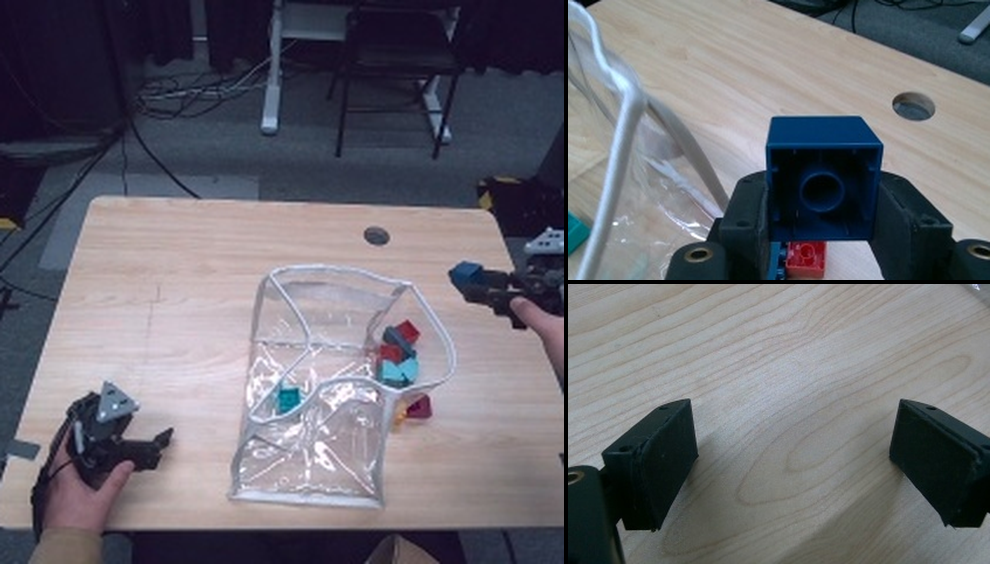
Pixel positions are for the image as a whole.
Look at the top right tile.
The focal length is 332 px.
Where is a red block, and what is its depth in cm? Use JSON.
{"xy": [808, 259], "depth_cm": 27.0}
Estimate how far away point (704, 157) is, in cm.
20.0
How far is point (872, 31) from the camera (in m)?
1.572
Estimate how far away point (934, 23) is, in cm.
158.6
